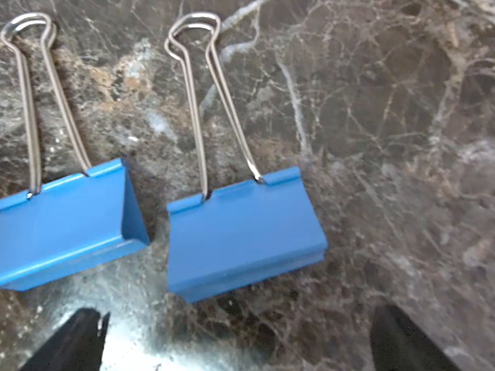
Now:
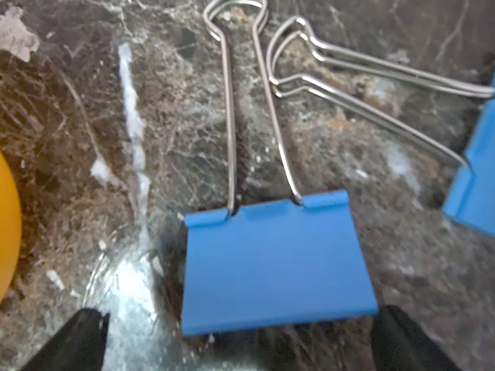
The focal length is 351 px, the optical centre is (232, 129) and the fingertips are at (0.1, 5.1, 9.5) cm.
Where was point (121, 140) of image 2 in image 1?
out of view
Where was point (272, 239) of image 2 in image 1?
[61, 207]
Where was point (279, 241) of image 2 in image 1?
[67, 206]
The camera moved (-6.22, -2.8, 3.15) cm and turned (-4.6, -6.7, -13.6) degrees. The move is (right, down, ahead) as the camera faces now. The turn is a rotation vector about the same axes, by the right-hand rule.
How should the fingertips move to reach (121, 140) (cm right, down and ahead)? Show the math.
Match in image 1: out of view, so can't triangulate
Depth: about 12.2 cm
Right of the camera = (x - centre x) * depth / focal length = (121 - 232) * 12.2 / 351 = -3.9 cm
Down from the camera = (y - centre y) * depth / focal length = (140 - 129) * 12.2 / 351 = 0.4 cm
Offset = (right, down, depth) - fingertips = (-3.9, 0.4, 12.2) - (0.1, 5.1, 9.5) = (-4.0, -4.7, 2.7) cm
Between the fingers? no
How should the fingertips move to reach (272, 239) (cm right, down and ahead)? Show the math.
Match in image 1: (61, 207)
Lens distortion: small
Corrected for the turn = (61, 207) rotated by (4.6, 6.7, 13.6) degrees = (101, 140)
Shift in x = 101 - 272 = -171 px
Pixels from centre = 101 - 232 = -131 px
Depth = (focal length * move right - pixels from centre * move ahead) / shift = (351 * (-6.22) - (-131) * 3.15) / (-171) = (-2183.22 - (-412.65)) / (-171) = -1770.57 / (-171) = 10.4 cm
Right of the camera: about 1.2 cm
Down from the camera: about 3.1 cm
Offset = (right, down, depth) - fingertips = (1.2, 3.1, 10.4) - (0.1, 5.1, 9.5) = (1.1, -2.0, 0.9) cm
Between the fingers? no
